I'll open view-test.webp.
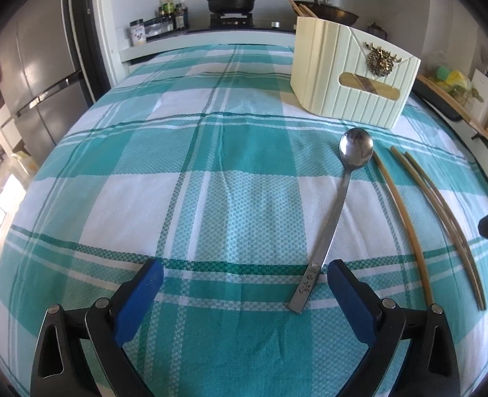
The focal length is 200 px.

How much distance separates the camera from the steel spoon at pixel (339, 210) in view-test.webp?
Approx. 13.9 centimetres
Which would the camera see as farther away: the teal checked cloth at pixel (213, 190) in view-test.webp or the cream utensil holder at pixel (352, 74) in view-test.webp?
The cream utensil holder
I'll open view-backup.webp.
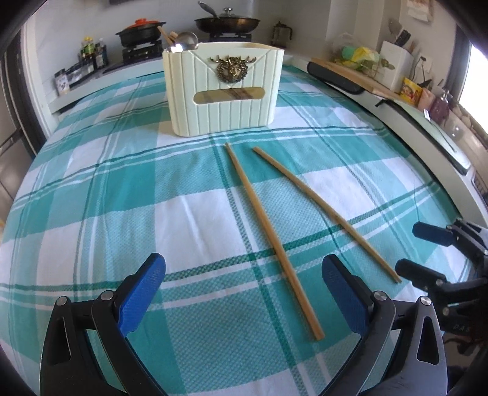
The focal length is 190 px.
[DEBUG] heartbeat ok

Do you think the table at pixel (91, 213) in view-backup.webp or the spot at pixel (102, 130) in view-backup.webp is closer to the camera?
The table at pixel (91, 213) in view-backup.webp
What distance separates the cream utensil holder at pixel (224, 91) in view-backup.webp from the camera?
Approx. 21.2 centimetres
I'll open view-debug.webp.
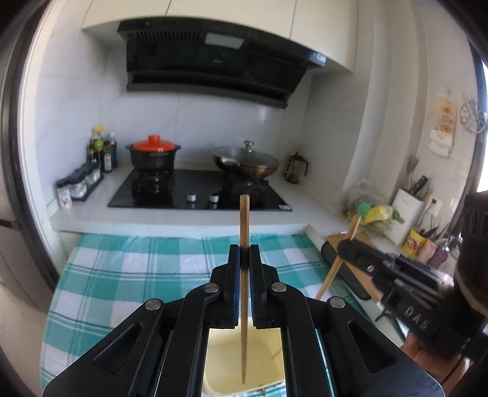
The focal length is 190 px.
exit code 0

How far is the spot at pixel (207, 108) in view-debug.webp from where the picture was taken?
Approx. 94.6 centimetres
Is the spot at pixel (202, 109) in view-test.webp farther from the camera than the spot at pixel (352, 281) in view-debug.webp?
Nope
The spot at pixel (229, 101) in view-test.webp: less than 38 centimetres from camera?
Yep
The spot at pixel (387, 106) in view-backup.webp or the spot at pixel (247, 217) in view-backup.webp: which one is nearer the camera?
The spot at pixel (247, 217) in view-backup.webp
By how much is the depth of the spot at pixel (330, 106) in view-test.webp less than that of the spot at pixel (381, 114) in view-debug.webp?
46.7 centimetres
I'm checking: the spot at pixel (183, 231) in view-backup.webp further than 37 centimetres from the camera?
Nope
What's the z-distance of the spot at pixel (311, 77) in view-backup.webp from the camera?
Approx. 55.6 centimetres
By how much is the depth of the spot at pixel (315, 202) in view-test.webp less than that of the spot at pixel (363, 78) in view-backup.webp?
26.8 centimetres
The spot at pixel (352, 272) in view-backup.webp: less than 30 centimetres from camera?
Yep
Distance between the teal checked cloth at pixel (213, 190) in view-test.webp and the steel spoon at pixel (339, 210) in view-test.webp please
Approx. 9.7 centimetres
